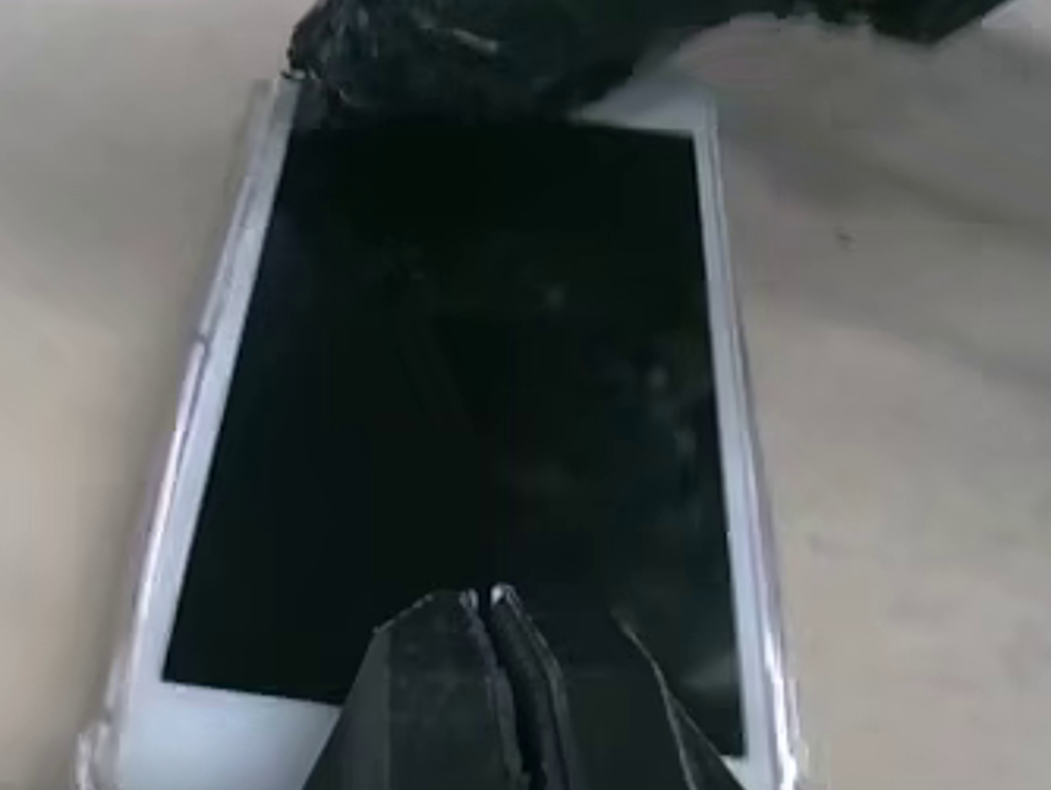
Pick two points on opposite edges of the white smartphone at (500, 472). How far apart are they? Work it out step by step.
Real span ~ 6.2 cm
Endpoints: (156, 489), (756, 460)
Apparent span = sqrt((756 - 156)**2 + (489 - 460)**2) = 601 px
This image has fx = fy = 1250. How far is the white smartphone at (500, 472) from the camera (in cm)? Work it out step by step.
Depth = focal length * real span / apparent span = 1250 * 6.2 / 601 = 12.9 cm
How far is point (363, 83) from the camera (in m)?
0.14
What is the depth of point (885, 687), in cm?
11.3
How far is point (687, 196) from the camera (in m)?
0.15
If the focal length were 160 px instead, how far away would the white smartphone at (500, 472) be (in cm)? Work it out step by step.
Depth = focal length * real span / apparent span = 160 * 6.2 / 601 = 1.7 cm
